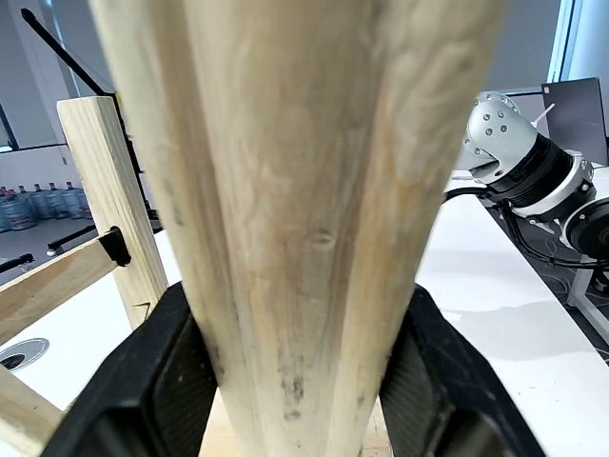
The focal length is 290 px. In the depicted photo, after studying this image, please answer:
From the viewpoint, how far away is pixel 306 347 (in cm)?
6.2

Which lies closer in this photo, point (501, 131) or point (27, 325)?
point (27, 325)

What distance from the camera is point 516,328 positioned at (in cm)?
28.1

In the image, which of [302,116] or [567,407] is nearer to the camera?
[302,116]

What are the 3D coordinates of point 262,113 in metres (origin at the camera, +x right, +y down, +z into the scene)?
(-0.006, -0.019, 0.040)

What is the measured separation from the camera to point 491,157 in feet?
0.867

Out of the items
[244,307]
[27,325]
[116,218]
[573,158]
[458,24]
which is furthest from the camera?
[573,158]

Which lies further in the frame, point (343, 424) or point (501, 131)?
point (501, 131)

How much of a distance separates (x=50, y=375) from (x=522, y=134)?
0.471m

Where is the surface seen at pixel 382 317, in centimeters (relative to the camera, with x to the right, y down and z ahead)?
(1.6, 1.4, 5.8)

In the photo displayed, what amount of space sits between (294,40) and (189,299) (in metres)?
0.050

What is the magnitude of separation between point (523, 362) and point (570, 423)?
0.055 m

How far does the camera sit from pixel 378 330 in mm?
60

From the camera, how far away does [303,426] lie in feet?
0.252

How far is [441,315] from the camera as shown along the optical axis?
0.216 ft

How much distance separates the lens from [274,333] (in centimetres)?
6.0

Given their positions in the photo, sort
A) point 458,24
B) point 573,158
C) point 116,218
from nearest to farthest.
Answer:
point 458,24 < point 116,218 < point 573,158

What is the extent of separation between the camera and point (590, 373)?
23.5cm

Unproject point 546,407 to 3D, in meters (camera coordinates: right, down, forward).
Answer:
(0.179, 0.116, 0.212)

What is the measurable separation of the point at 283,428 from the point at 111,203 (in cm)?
19.7

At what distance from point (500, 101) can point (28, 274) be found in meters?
0.369

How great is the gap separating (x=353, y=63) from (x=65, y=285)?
21.5 centimetres

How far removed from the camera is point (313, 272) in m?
0.054
